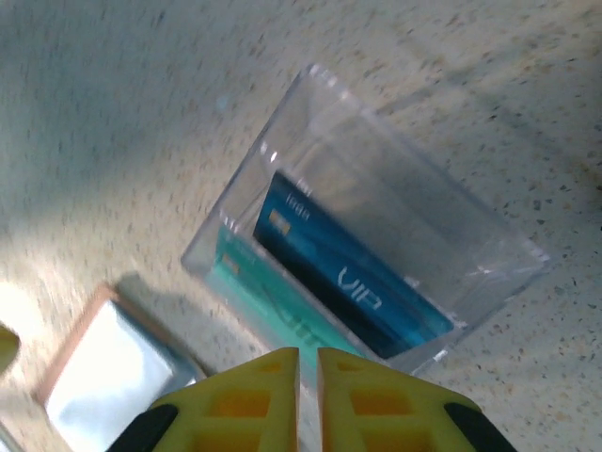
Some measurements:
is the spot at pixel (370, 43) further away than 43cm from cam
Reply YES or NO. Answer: NO
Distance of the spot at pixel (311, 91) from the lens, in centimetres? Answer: Around 18.9cm.
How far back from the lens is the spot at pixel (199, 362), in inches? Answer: 8.6in, roughly.
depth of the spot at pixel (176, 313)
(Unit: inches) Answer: I'd estimate 8.7in.
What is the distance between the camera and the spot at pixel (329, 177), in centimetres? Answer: Around 19.0cm.
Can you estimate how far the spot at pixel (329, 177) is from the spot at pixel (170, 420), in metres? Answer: Best guess: 0.147m.
